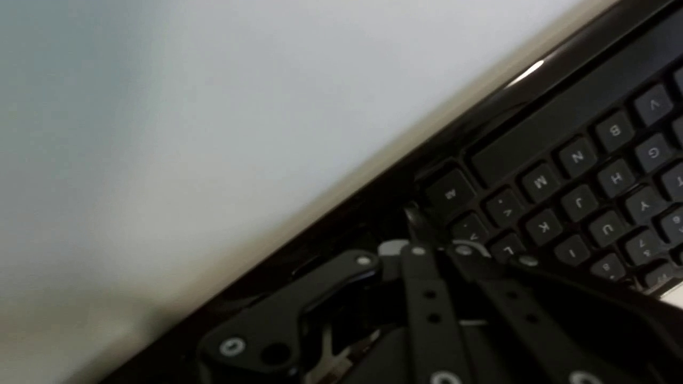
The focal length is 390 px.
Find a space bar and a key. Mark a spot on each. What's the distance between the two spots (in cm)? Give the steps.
Space bar: at (577, 107), depth ≈ 16.8 cm
Key: at (450, 192), depth ≈ 17.4 cm
Difference across the image ≈ 6.4 cm
Depth difference = 17.4 − 16.8 = 0.6 cm
Total distance = √(difference across the image² + depth difference²) = √(6.4² + 0.6²) = 6.4 cm
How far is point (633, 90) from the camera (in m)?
0.17
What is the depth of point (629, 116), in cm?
17.2
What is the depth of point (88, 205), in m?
0.17
